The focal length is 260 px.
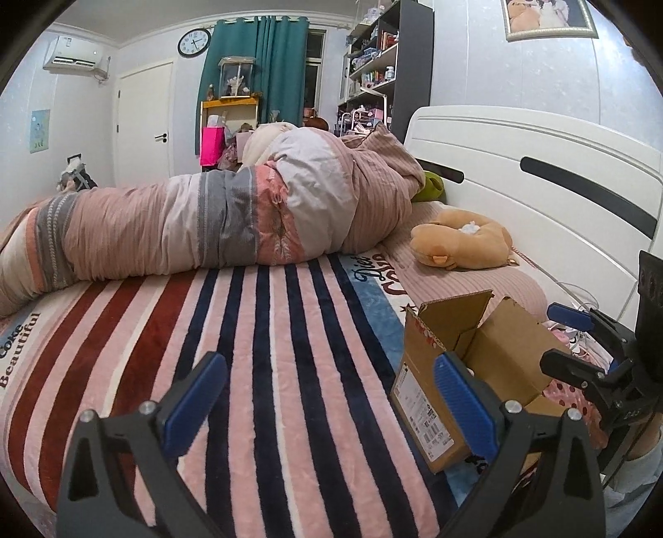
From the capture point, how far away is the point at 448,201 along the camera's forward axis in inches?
40.09

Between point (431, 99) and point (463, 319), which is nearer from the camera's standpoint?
point (463, 319)

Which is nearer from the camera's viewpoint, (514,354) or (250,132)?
(514,354)

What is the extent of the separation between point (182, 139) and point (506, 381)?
3354mm

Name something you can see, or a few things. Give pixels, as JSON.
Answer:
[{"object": "box", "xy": [435, 384]}]

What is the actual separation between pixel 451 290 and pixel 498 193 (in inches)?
21.47

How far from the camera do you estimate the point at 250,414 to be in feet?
1.023

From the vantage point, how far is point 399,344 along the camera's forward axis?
0.459 meters

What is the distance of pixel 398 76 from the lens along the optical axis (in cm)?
113.1

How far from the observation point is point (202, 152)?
2.129 m

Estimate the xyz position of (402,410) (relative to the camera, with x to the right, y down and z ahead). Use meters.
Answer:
(0.103, 0.189, 0.324)

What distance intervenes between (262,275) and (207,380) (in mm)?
573

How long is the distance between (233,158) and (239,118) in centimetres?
53.8

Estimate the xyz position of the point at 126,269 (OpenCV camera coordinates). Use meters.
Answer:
(-0.532, -0.027, 0.502)

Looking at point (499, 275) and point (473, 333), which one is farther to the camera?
point (499, 275)

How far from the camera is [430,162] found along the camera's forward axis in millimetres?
1124

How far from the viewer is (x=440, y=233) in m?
0.568

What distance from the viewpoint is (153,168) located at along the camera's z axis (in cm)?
234.2
